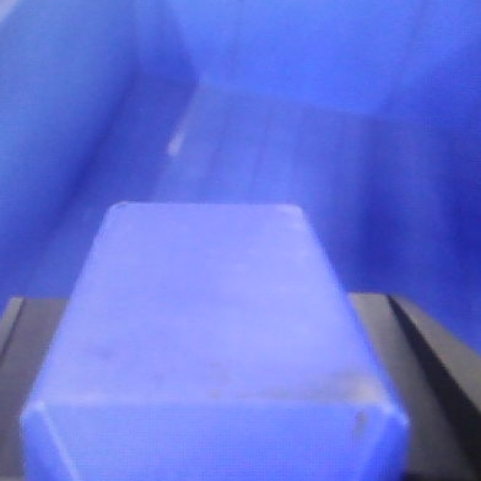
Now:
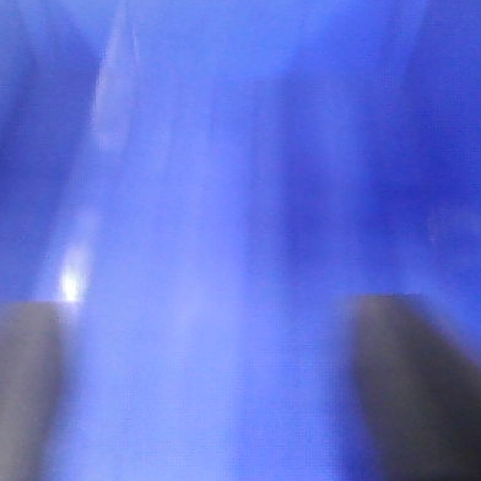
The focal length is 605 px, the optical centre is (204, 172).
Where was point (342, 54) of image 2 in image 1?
[435, 106]
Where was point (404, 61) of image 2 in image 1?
out of view
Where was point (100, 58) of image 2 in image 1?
[198, 72]
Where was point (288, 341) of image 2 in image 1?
hidden
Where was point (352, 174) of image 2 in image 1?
[432, 222]
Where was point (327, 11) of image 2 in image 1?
[428, 62]
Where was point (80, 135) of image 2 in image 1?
[171, 141]
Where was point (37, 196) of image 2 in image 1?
[126, 191]
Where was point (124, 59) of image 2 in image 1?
[221, 77]
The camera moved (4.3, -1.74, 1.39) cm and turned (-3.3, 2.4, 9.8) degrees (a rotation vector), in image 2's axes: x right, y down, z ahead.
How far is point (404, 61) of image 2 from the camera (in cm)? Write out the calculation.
Match in image 1: out of view, so can't triangulate
Depth: about 48.6 cm
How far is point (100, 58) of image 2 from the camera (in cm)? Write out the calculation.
Match in image 1: (198, 72)
Lens distortion: small
With the camera's turn undone = (198, 72) rotated by (3.3, -2.4, -9.8) degrees = (152, 40)
Shift in x = 152 - 100 = 52 px
Pixels from centre = 152 - 204 = -52 px
Depth = (focal length * move right - pixels from centre * move ahead) / shift = (605 * 4.3 - (-52) * 1.39) / 52 = (2601.5 - (-72.28)) / 52 = 2673.78 / 52 = 51.4 cm
